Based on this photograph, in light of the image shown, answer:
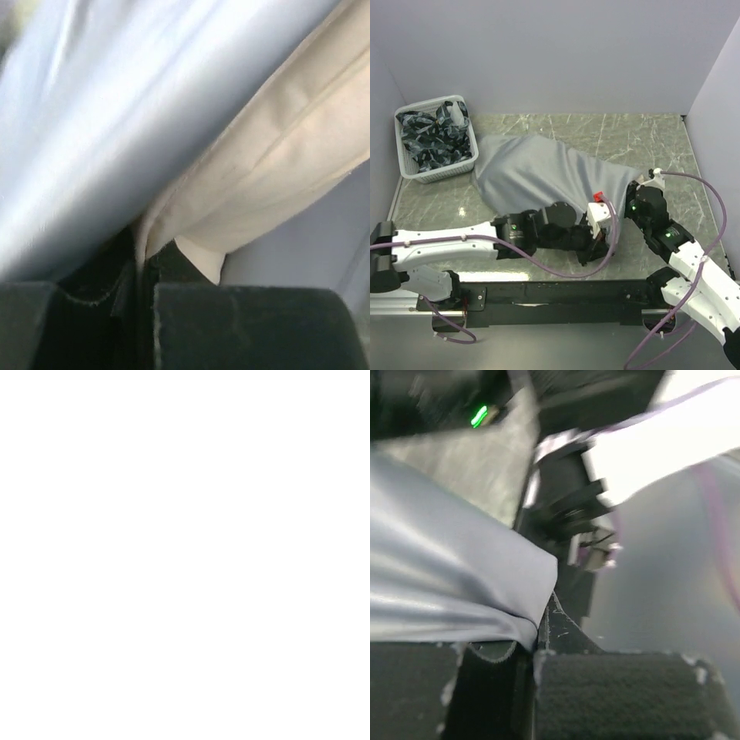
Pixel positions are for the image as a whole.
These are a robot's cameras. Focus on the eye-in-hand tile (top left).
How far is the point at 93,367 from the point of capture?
0.054m

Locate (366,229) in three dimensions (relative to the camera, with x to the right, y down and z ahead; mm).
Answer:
(121, 30, 230)

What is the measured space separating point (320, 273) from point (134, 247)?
184mm

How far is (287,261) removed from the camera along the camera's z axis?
254mm

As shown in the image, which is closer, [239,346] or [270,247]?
[239,346]

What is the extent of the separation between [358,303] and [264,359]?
238mm

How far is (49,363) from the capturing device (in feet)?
0.112

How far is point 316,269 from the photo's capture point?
0.244 meters

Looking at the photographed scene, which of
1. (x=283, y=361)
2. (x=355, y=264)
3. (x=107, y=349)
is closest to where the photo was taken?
(x=283, y=361)

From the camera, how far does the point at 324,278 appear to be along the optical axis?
0.793 ft

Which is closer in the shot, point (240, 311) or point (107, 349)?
point (240, 311)

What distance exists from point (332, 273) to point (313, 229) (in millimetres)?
32

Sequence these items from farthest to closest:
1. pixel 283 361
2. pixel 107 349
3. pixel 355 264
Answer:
pixel 355 264
pixel 107 349
pixel 283 361

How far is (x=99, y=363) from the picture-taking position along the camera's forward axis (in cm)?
5.7

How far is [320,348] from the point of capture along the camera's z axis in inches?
1.21

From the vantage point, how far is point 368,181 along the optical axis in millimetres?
231

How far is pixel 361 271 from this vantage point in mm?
230

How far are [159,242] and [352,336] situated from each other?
0.270 ft

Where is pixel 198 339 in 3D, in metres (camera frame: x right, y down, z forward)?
(0.001, 0.014, 0.031)

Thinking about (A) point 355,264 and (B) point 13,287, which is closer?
(B) point 13,287

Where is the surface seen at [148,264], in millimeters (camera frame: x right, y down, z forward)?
(-10, 23, 93)
